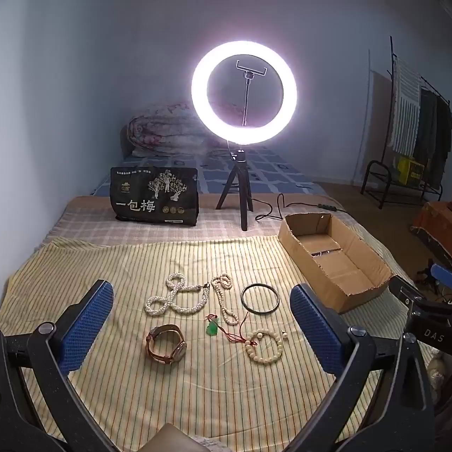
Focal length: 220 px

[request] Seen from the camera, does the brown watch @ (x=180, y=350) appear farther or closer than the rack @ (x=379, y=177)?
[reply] closer
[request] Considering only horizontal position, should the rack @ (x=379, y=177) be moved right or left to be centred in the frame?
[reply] left
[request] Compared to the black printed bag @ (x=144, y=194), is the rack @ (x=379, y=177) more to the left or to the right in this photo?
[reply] right
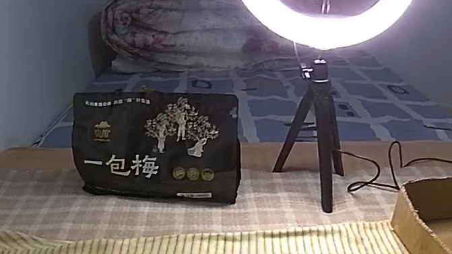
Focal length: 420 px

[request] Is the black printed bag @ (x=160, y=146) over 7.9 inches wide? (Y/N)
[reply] N
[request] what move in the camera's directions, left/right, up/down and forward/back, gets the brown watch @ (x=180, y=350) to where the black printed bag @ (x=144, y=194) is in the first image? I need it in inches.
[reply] left by 4.5 inches / up by 9.7 inches / forward by 11.3 inches
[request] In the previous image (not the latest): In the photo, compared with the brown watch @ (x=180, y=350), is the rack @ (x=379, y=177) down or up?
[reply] up
